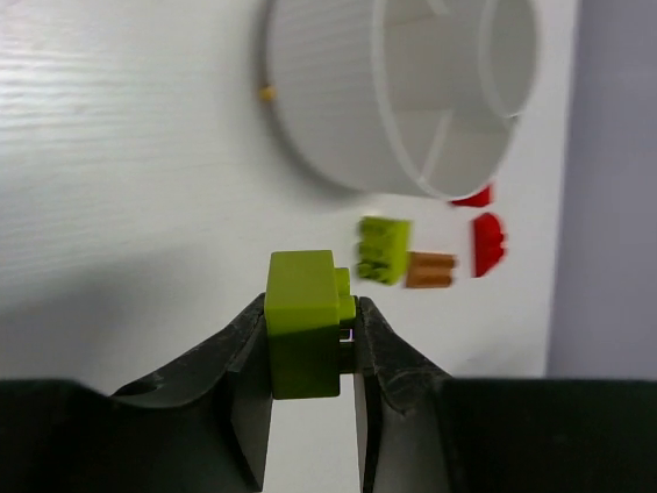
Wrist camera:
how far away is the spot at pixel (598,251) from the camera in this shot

The depth is 65.4 centimetres.

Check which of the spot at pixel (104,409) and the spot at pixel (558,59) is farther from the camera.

The farther one is the spot at pixel (558,59).

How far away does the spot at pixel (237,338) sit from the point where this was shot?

Depth: 10.2 centimetres.

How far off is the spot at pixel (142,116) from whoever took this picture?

Around 21.6 centimetres.

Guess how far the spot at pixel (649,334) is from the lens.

Close to 62.9 centimetres.

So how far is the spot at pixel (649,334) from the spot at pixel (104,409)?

It's about 76.1 centimetres.

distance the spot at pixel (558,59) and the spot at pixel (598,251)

The distance is about 28.8 centimetres.

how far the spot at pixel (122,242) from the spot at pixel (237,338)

About 14.2 centimetres.

